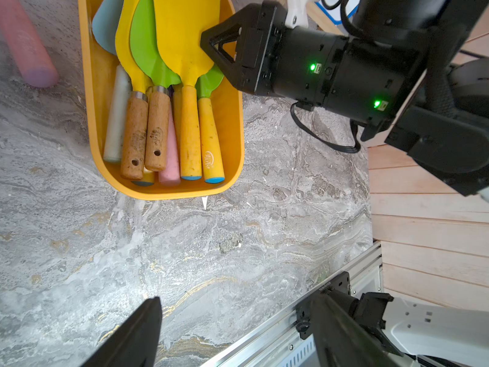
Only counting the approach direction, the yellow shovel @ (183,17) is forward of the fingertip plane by 21.0 cm.
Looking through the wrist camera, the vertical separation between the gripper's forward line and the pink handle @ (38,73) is 9.1 cm up.
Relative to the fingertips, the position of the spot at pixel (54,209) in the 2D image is higher.
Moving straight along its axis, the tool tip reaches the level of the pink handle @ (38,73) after 13.8 cm.
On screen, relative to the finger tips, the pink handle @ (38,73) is higher.
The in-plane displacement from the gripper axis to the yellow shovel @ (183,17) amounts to 5.6 cm to the left and 14.1 cm up.
